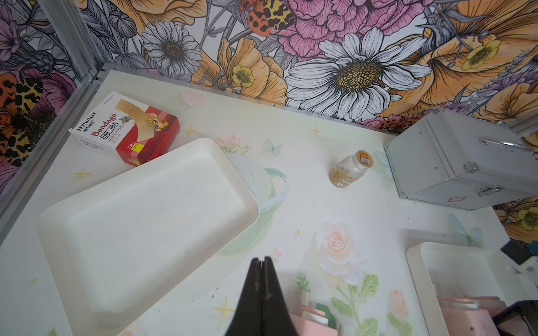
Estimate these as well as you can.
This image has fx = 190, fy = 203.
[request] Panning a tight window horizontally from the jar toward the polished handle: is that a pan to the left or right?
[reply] right
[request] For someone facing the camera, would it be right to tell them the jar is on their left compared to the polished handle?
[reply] no
